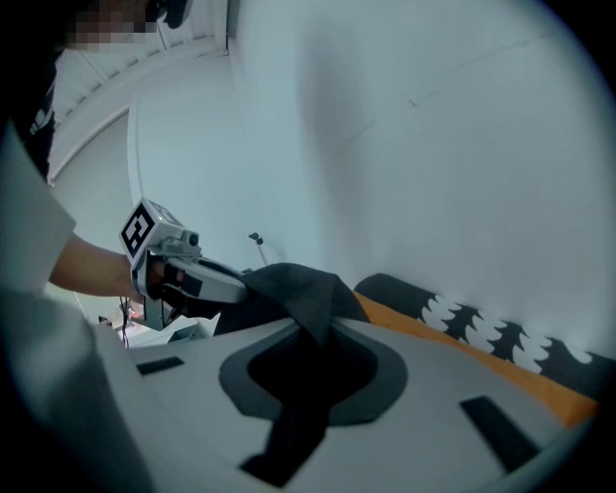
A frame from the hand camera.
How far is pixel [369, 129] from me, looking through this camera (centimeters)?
20 centimeters
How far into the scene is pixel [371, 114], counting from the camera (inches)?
7 inches
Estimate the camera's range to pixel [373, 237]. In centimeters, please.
28 centimeters
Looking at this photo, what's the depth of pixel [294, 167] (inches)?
20 inches
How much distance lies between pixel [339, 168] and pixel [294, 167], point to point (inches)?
10 inches
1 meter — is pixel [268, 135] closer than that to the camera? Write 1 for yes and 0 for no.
1
